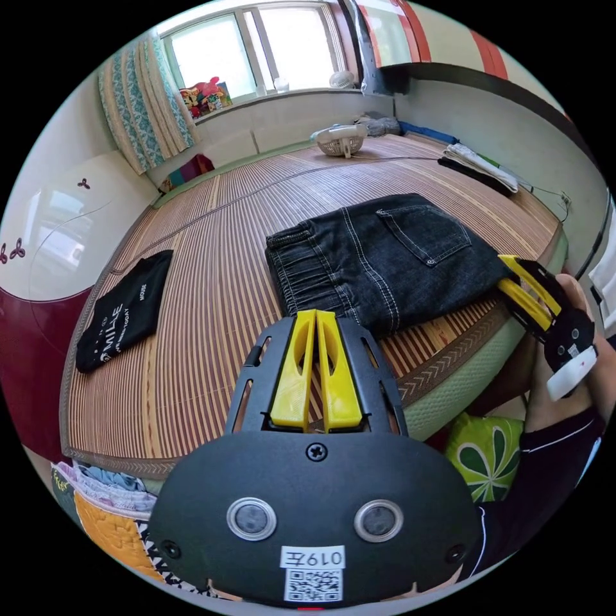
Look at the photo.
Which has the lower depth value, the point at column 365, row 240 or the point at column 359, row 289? point at column 359, row 289
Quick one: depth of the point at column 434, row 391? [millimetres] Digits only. 204
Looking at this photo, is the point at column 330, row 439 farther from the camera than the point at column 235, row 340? no
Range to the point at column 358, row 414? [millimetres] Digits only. 64
